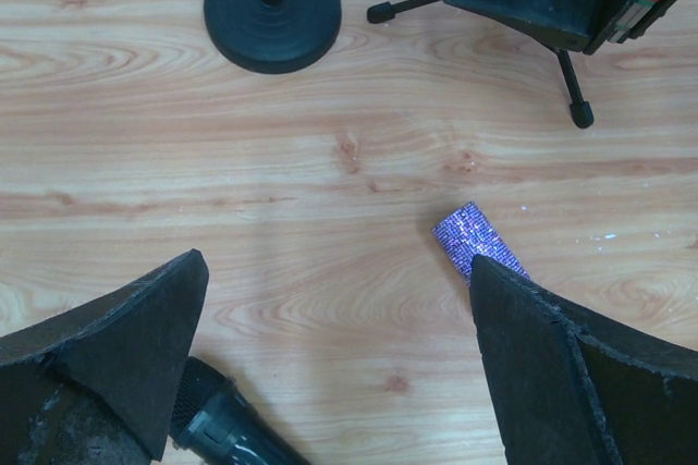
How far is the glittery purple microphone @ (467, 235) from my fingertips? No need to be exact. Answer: 190 mm.
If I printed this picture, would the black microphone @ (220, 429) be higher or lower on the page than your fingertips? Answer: Lower.
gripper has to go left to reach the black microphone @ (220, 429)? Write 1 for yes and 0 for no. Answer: 1
